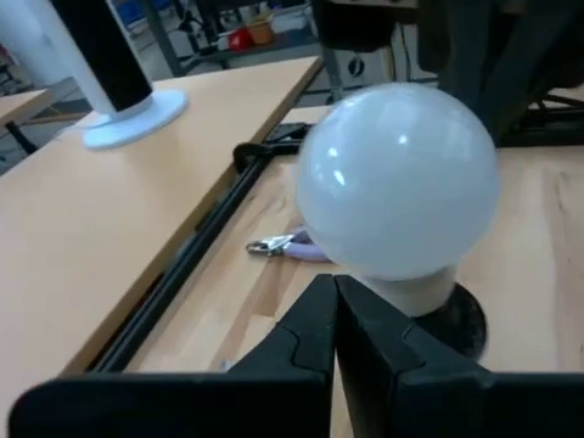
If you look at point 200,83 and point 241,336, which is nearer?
point 241,336

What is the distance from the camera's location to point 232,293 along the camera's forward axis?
0.490m

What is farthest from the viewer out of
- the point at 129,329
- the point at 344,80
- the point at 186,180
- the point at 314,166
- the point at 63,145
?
the point at 344,80

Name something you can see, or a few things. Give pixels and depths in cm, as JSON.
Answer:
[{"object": "white globe", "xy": [399, 180], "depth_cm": 10.2}]

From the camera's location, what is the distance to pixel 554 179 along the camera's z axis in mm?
480

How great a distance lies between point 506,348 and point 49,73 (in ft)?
14.973

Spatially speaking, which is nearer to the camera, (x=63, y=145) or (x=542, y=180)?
(x=542, y=180)

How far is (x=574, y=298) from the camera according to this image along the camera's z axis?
0.358 m

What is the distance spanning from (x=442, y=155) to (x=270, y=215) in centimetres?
49.2

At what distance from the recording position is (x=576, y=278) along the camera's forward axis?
373mm

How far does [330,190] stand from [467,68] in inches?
3.25

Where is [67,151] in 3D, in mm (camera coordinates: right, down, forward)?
(-607, -183, 1069)

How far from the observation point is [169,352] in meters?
0.449

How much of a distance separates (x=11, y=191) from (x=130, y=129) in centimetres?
32.4

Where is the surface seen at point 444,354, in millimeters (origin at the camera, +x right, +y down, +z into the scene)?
(25, 22, 62)

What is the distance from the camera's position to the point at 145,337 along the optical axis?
475 millimetres

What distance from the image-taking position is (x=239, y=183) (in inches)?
25.97

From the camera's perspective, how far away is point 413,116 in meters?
0.107
